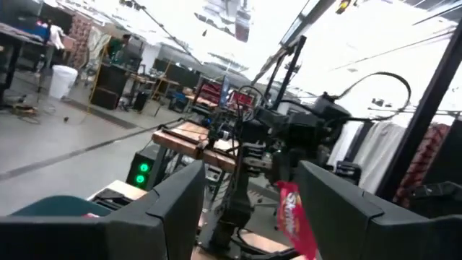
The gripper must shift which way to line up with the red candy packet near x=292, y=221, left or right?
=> It's right for the red candy packet near x=292, y=221.
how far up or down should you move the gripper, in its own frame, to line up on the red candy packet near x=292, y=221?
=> It's 14.0cm down.
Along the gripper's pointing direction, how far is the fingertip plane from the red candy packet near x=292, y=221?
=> The red candy packet near x=292, y=221: 12.9cm.
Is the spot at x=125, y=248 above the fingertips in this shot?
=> No.
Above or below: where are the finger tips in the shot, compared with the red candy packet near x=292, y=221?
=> The finger tips appear above the red candy packet near x=292, y=221 in the shot.
